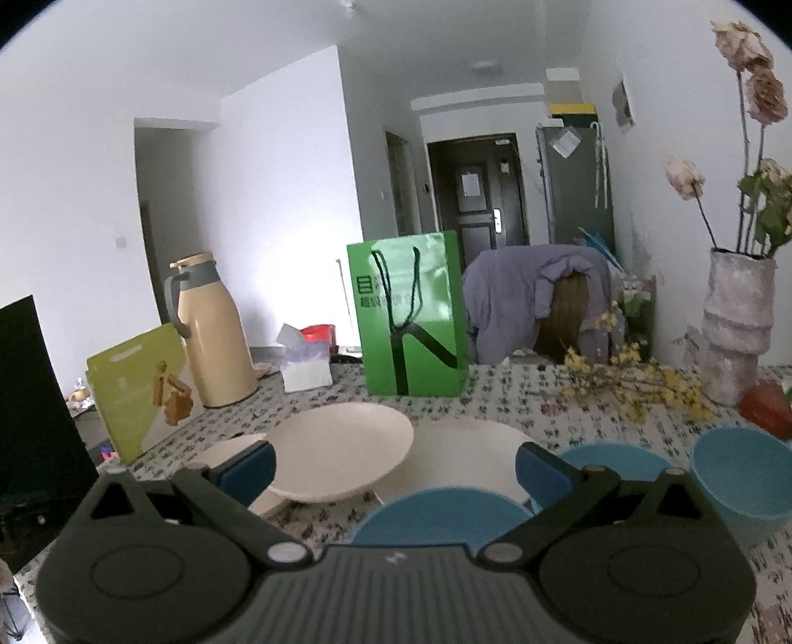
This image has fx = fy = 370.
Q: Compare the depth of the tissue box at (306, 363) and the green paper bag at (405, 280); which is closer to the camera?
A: the green paper bag
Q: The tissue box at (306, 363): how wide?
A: 10.2 centimetres
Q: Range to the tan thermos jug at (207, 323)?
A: 67.9 centimetres
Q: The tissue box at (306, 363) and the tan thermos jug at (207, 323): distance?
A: 22.5 centimetres
